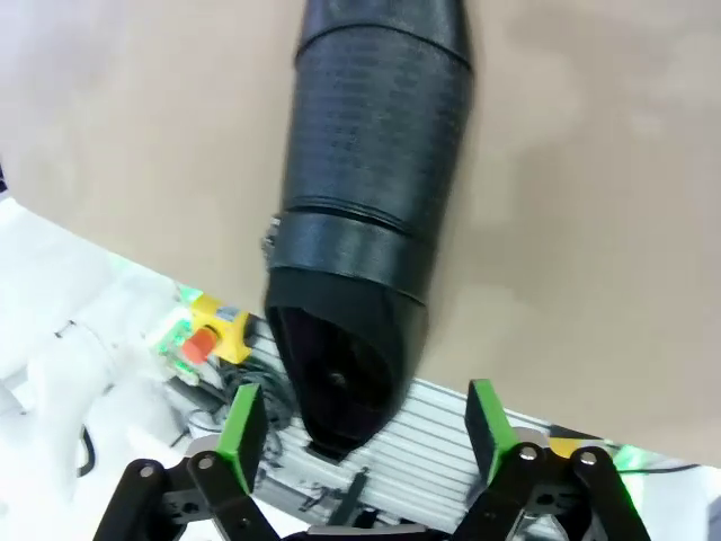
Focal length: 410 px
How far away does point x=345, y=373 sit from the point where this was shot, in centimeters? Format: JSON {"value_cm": 20.3}
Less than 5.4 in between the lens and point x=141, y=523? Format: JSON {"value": true}
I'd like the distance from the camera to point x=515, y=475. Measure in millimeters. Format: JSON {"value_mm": 88}
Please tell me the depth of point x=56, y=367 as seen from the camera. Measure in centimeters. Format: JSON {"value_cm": 41.1}
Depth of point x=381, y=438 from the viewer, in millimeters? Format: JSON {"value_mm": 582}
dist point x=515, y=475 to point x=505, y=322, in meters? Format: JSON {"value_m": 0.158}
